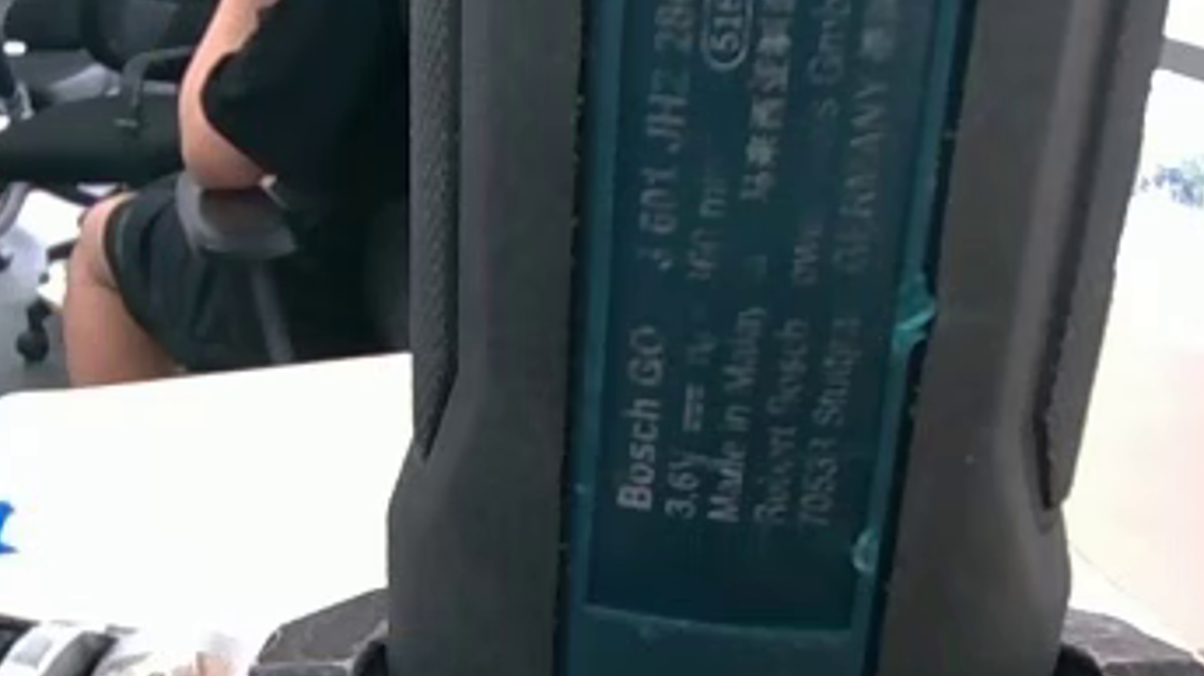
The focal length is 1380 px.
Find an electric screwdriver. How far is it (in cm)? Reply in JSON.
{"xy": [782, 113], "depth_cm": 5.7}
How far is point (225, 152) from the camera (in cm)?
127.3
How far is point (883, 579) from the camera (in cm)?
6.2
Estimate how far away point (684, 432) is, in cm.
6.1
